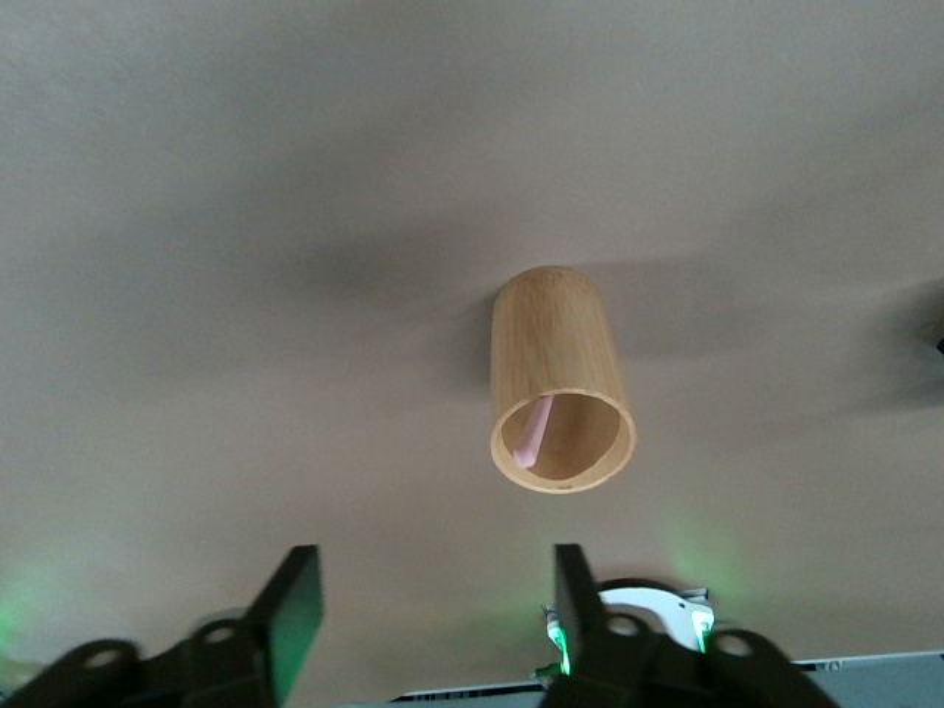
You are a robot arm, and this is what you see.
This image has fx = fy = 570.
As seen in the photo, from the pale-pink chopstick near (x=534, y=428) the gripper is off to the left.
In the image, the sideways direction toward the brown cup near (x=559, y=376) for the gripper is right.
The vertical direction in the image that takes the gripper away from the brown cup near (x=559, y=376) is down.
